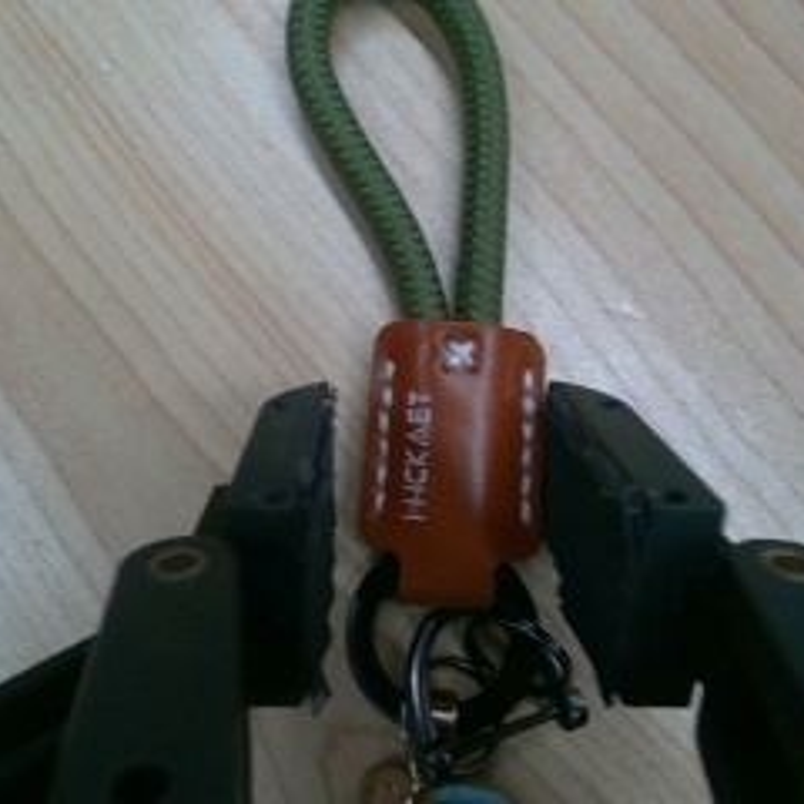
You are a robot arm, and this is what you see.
Q: The brown leather key tag less wide than 0.04 m? Reply YES or NO.
A: YES
